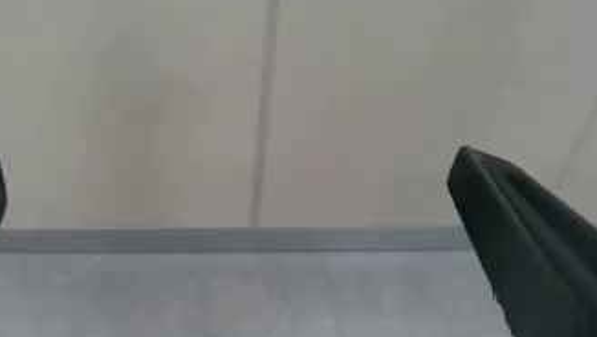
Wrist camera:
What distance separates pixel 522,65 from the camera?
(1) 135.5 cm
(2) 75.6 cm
(2) 75.6 cm
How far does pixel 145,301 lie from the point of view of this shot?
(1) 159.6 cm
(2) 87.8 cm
(2) 87.8 cm
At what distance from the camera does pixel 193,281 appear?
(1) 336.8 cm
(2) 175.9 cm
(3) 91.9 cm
(3) 91.9 cm
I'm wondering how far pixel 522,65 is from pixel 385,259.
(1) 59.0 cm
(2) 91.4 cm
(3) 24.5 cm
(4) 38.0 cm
(4) 38.0 cm
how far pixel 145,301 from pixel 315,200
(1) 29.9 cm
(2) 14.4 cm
(1) 29.9 cm
